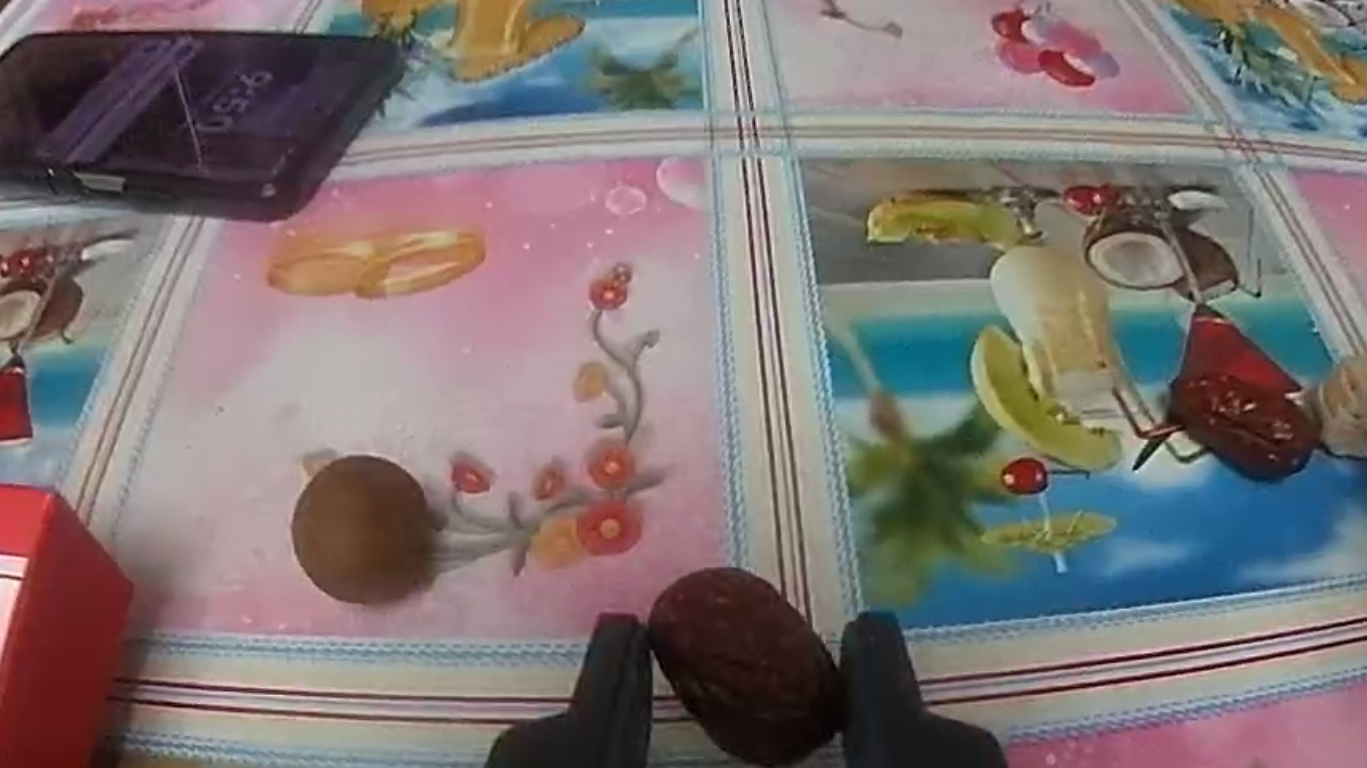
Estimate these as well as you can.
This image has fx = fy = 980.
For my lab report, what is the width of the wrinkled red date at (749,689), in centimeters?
Roughly 1.9 centimeters.

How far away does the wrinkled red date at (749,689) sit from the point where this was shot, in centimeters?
Depth: 11.7 centimeters.

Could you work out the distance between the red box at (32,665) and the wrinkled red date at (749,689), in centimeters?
Roughly 10.5 centimeters in a straight line.

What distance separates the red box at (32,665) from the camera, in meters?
0.112 meters.

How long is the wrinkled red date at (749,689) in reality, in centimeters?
2.8 centimeters end to end.

